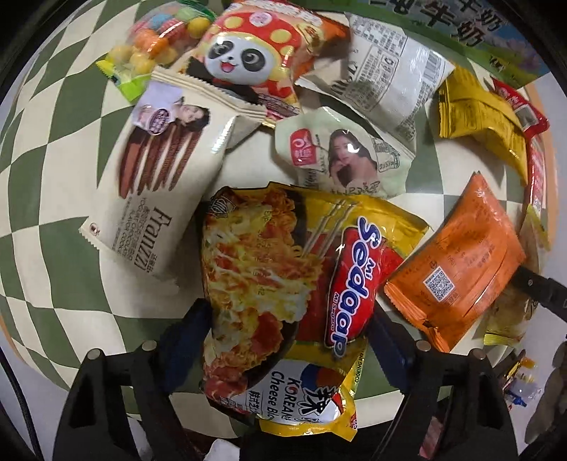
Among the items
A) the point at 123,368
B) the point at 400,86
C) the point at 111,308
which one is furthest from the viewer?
the point at 111,308

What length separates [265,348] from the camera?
89mm

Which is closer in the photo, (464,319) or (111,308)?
(464,319)

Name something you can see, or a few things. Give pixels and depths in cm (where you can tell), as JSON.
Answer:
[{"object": "orange packet", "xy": [457, 270]}, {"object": "Franzzi cookie pack", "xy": [156, 184]}, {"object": "noodle packet", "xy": [276, 270], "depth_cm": 9.2}]

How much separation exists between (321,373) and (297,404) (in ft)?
0.070

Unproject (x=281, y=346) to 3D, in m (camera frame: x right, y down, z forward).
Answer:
(-0.002, 0.047, 0.088)

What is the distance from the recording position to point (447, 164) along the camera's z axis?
0.347 feet

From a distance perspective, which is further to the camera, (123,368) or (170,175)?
(170,175)

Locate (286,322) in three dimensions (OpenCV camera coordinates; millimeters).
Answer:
(0, 35, 89)

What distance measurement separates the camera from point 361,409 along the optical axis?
0.405ft

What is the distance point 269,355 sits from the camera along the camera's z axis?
0.289ft

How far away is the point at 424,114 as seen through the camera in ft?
0.342

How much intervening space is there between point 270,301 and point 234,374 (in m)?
0.043

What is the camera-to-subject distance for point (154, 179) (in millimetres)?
89

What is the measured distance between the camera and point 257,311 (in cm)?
9.2

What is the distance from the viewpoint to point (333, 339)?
8.7 centimetres

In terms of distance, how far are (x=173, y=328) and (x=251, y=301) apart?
38 mm

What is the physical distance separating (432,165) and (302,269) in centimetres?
10.5
